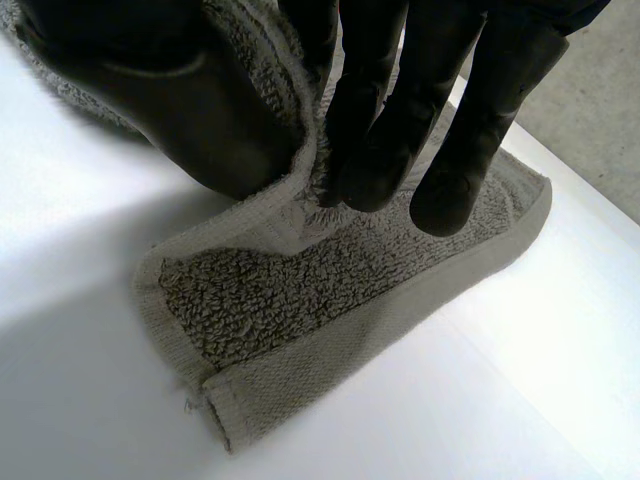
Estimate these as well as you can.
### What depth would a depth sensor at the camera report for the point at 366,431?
about 174mm

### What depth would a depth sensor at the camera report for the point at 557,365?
about 247mm

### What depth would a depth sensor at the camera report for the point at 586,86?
about 551mm

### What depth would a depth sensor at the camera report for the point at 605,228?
about 432mm

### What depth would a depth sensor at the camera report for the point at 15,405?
about 131mm

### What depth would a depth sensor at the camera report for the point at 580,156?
about 581mm

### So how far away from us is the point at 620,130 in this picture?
about 545mm

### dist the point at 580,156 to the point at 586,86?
about 98mm

